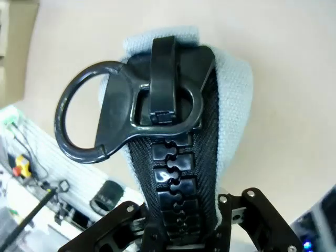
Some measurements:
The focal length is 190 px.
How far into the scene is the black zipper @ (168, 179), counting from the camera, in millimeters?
The depth is 70 mm.
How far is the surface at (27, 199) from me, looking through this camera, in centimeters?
72.2 cm.
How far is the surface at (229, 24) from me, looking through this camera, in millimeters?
Somewhere near 220 mm.
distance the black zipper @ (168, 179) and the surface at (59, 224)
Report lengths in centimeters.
Somewhere around 93.2 cm.
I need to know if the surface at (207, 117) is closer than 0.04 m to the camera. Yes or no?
no
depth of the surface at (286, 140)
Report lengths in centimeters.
I'd estimate 26.5 cm.
